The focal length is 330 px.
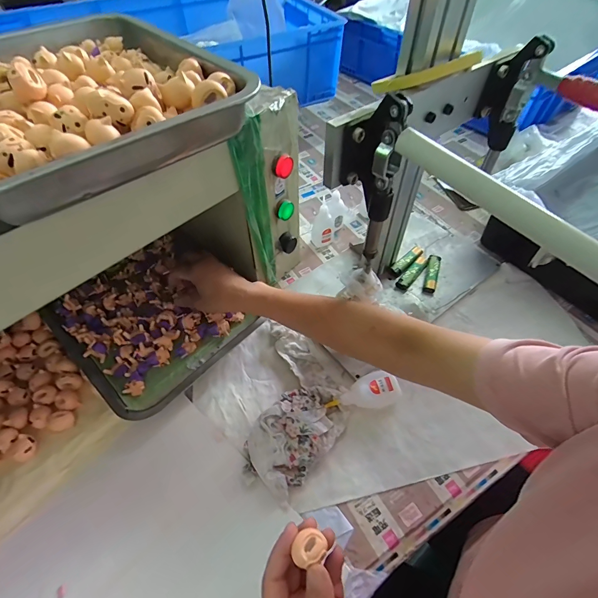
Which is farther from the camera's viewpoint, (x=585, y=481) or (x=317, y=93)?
(x=317, y=93)

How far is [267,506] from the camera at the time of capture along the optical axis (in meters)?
0.367

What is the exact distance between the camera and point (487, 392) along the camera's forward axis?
275 millimetres

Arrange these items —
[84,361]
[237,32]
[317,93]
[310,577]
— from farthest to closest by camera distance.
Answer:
[237,32], [317,93], [84,361], [310,577]

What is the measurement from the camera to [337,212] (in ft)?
2.062

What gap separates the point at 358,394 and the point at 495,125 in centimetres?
37.9

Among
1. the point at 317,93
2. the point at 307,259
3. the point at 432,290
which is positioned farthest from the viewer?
the point at 317,93

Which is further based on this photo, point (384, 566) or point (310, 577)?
point (384, 566)

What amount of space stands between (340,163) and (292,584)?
38.5 centimetres

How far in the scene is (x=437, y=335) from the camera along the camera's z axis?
32.9cm

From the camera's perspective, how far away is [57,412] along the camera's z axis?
1.357ft

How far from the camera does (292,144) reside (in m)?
0.428

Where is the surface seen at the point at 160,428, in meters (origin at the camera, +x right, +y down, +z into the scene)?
(-0.184, 0.173, 0.424)

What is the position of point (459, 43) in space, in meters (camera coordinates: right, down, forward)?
(0.159, -0.252, 0.333)

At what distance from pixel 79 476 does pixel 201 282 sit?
27.9cm

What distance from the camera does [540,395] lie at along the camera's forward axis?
0.239 m

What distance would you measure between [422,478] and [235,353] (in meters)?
0.300

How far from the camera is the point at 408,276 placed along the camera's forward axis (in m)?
0.551

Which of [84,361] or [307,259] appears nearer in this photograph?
[84,361]

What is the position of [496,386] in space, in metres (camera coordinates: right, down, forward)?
(0.163, 0.073, 0.267)

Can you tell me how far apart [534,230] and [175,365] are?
43.9cm

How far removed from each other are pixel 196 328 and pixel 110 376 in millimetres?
130

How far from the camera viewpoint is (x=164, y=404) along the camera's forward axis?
0.410 metres
